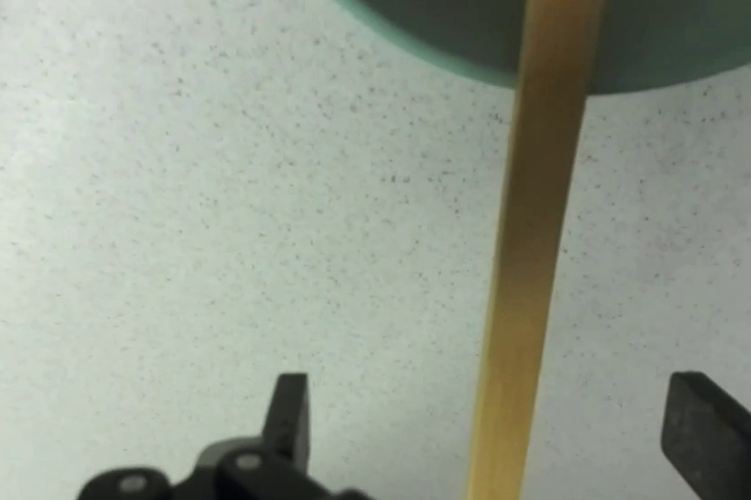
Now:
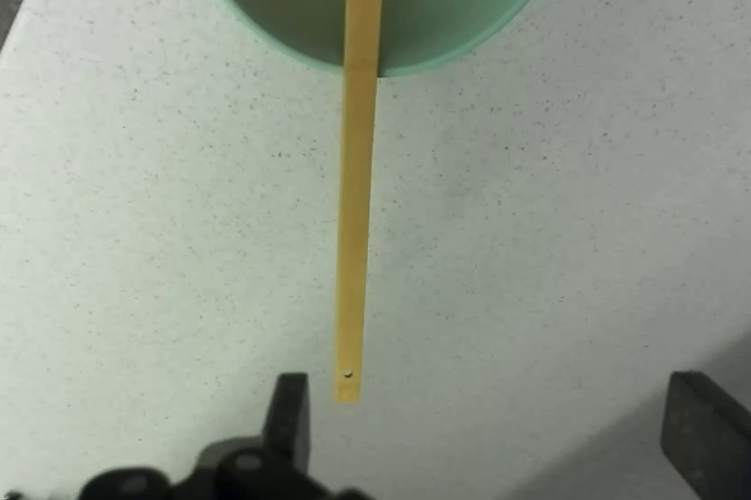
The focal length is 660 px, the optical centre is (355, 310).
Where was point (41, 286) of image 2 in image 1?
[79, 325]
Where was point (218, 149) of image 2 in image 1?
[302, 167]
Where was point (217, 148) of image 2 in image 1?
[301, 166]
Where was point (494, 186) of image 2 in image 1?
[734, 238]
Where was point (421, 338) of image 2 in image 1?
[578, 424]
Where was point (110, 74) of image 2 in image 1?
[142, 56]
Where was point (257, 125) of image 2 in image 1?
[361, 135]
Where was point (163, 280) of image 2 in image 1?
[229, 329]
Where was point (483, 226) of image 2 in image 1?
[702, 293]
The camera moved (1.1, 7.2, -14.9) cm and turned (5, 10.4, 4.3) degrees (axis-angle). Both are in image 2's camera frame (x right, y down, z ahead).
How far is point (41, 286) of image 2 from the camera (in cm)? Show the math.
Same point in image 1: (79, 325)
Lens distortion: small
With the camera's turn undone = (79, 325) rotated by (-5, -10.4, -4.3) degrees = (-73, 415)
Disparity in y = 415 − 286 = 129 px
Pixels from centre = 415 − 310 = 105 px
Depth = (focal length × move down − pixels from centre × move ahead) ÷ disparity = (660 × 7.2 − 105 × (-14.9)) ÷ 129 = (4752 − (-1564.5)) ÷ 129 = 6316.5 ÷ 129 = 49.0 cm
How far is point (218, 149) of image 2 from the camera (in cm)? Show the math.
Same point in image 1: (302, 167)
Lens distortion: small
With the camera's turn undone = (302, 167) rotated by (-5, -10.4, -4.3) degrees = (171, 232)
Disparity in y = 232 − 149 = 83 px
Pixels from centre = 232 − 310 = -78 px
Depth = (focal length × move down − pixels from centre × move ahead) ÷ disparity = (660 × 7.2 − (-78) × (-14.9)) ÷ 83 = (4752 − 1162.2) ÷ 83 = 3589.8 ÷ 83 = 43.3 cm
